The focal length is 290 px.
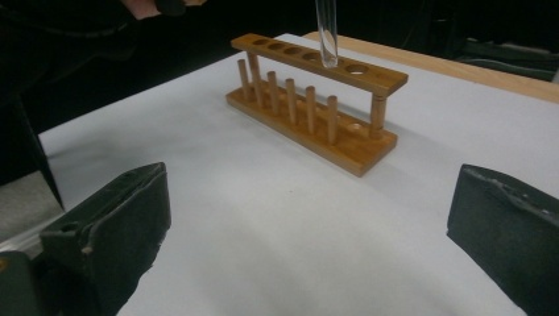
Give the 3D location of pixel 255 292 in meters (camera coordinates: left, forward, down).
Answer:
(0.018, 0.213, 0.101)

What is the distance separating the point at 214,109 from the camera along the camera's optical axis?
1.398 feet

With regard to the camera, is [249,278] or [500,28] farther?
[500,28]

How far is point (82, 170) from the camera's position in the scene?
35.1cm

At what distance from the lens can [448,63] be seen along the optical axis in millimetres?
494

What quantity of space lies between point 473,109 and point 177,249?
37.2 cm

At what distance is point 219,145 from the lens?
35.9 cm

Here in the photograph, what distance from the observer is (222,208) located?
0.279 metres

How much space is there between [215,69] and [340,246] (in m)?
0.427

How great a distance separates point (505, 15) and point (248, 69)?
1988 mm

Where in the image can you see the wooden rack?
[317,99]

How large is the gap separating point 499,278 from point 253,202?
0.226 meters

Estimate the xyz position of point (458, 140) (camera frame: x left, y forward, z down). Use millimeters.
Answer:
(-198, 315, -19)

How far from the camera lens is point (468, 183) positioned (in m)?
0.077

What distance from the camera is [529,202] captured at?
0.063 metres

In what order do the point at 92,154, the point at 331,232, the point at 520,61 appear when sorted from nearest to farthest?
the point at 331,232
the point at 92,154
the point at 520,61

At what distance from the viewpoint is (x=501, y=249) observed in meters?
0.069

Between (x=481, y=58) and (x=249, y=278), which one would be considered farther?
(x=481, y=58)
